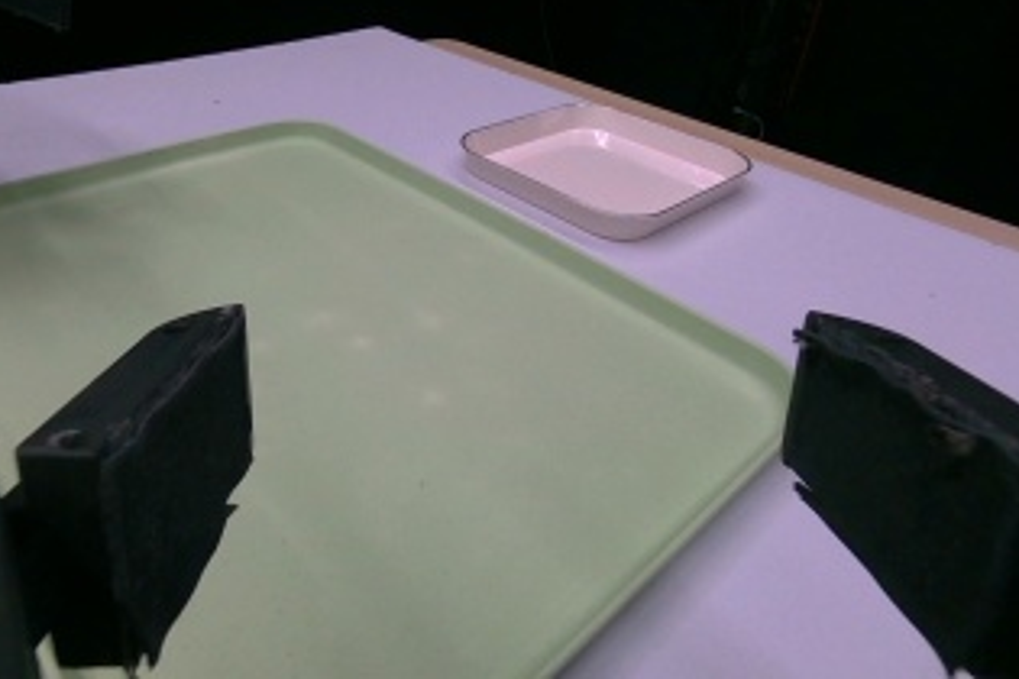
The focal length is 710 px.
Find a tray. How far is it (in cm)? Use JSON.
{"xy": [600, 166], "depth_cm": 48.7}
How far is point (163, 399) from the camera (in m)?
0.072
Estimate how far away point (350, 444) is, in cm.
25.3
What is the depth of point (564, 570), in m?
0.213
